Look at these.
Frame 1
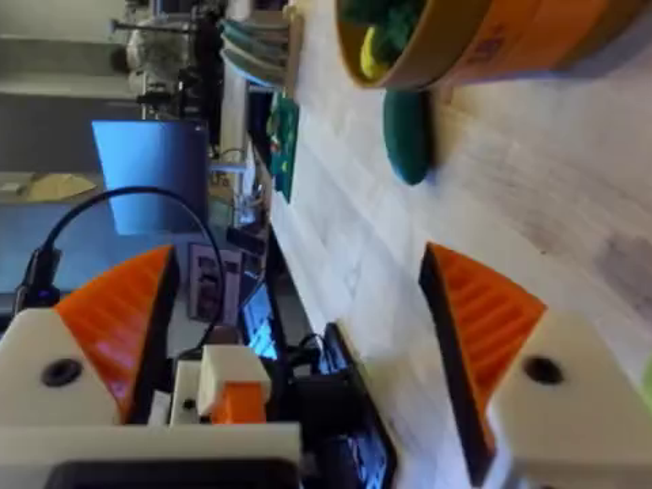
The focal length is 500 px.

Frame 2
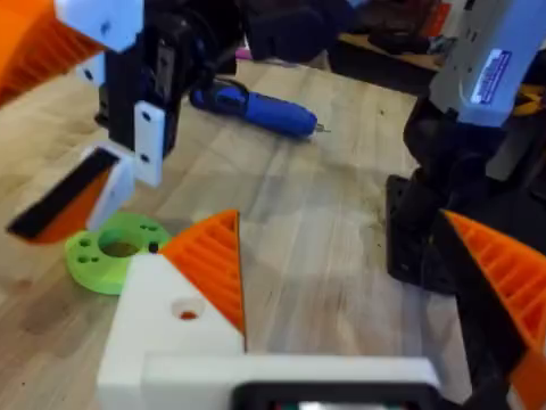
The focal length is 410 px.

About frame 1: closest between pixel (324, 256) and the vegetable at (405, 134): The vegetable at (405, 134)
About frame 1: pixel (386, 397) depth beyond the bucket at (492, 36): 27 centimetres
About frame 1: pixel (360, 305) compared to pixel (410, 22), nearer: Pixel (410, 22)
